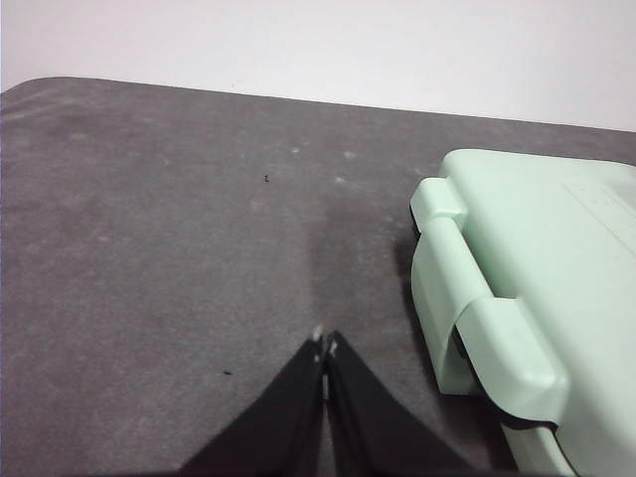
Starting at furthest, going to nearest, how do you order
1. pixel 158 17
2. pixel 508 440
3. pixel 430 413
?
pixel 158 17
pixel 430 413
pixel 508 440

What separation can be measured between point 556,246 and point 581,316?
0.054m

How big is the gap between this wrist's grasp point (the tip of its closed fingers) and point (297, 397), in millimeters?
38

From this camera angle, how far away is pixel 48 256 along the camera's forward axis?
1.039 feet

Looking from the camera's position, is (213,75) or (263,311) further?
(213,75)

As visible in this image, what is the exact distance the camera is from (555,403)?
0.571ft

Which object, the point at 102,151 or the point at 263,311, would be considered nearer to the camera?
the point at 263,311

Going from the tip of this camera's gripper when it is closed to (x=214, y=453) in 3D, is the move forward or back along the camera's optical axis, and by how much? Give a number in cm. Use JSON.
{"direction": "back", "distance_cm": 5.3}

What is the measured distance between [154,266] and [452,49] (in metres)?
0.538

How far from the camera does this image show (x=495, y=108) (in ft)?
2.324

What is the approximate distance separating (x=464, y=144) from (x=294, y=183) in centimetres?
27.0

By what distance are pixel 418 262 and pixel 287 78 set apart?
0.466 meters

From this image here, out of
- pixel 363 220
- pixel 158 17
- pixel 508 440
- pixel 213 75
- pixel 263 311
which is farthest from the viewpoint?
pixel 213 75

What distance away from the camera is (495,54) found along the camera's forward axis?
65.9 centimetres

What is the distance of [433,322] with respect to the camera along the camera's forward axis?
0.255m

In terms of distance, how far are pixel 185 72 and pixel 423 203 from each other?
495mm

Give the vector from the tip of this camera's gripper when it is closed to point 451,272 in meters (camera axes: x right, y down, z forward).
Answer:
(0.065, -0.012, 0.114)

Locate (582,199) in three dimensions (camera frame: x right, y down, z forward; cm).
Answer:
(16.2, -2.5, 28.5)

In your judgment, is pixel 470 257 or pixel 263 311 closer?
pixel 470 257

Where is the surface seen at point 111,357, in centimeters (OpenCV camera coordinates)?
(-11.9, 6.6, 25.3)

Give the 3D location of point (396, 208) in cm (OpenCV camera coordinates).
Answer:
(6.7, -3.0, 43.2)

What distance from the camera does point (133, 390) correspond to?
0.776 ft

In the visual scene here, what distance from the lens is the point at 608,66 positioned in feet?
2.214

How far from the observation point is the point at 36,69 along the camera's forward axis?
2.089ft

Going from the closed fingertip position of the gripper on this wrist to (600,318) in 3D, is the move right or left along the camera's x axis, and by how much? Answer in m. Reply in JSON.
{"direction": "right", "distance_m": 0.114}

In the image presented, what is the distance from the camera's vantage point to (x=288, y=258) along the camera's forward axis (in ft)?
1.135

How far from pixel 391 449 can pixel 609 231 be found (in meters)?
0.238
